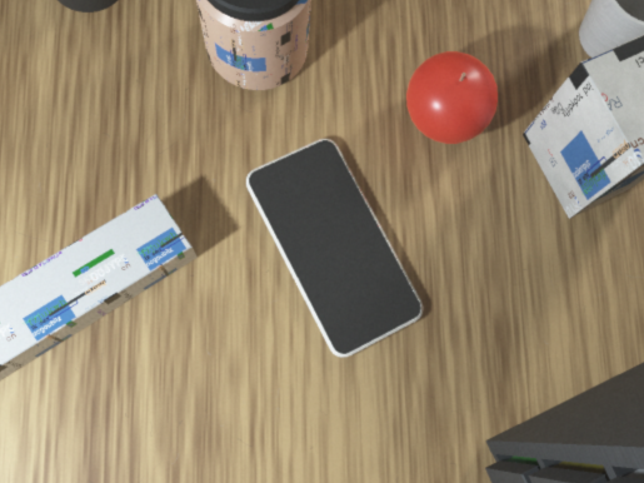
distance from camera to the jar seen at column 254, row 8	511 millimetres
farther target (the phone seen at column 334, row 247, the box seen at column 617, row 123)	The phone
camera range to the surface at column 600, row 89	497 millimetres
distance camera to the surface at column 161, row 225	560 millimetres
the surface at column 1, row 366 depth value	537 millimetres
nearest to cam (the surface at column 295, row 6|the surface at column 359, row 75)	The surface at column 295, row 6
